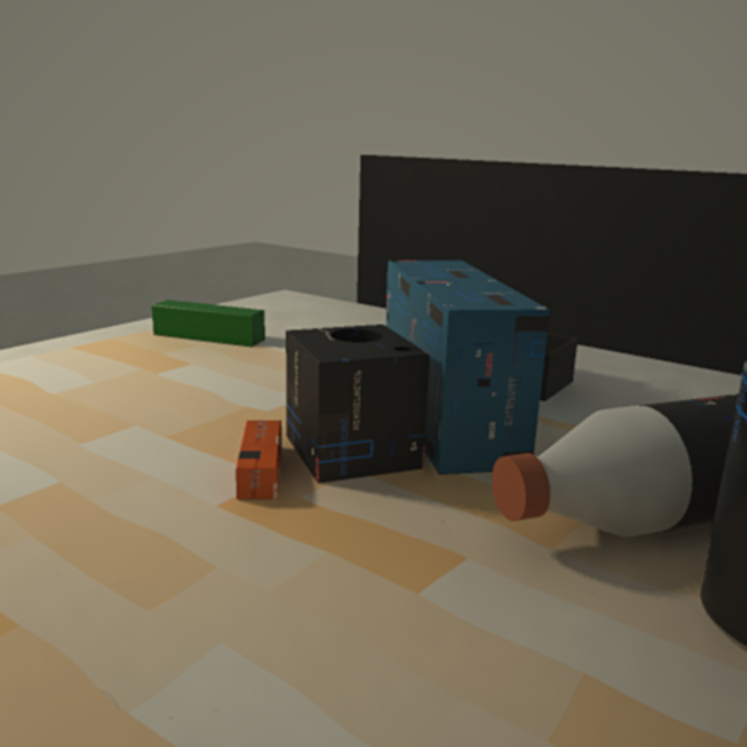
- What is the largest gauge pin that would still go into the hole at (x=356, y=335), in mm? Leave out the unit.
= 32
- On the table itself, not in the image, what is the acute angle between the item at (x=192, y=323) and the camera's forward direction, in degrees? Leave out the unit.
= 73
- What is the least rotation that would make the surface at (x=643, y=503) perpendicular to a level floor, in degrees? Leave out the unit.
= 3
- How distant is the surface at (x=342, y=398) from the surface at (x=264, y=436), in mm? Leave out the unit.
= 57
